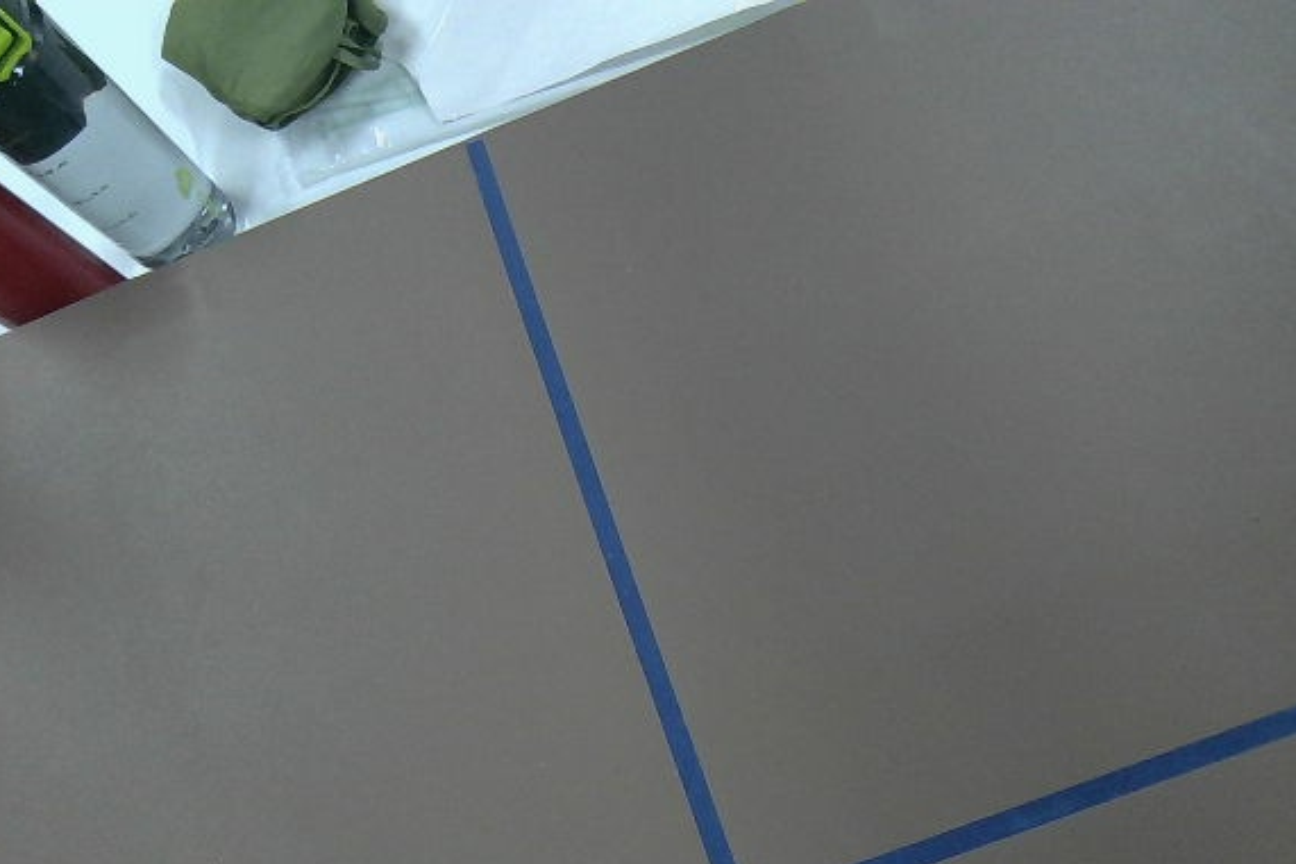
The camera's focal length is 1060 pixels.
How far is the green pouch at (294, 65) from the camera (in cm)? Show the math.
Real span ≈ 13.1 cm
Endpoints: (171, 65), (377, 65)
Span in the image = 377 - 171 = 206 px
Depth = focal length × real span / span in the image = 1060 × 13.1 / 206 = 67.4 cm
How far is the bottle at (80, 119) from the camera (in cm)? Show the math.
Real span ≈ 6.4 cm
Endpoints: (27, 173), (114, 86)
Span in the image = √((114 - 27)² + (173 - 86)²) = 123 px
Depth = focal length × real span / span in the image = 1060 × 6.4 / 123 = 55.2 cm
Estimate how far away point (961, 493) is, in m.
0.46
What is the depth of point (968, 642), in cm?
44.3
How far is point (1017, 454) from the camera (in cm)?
45.8
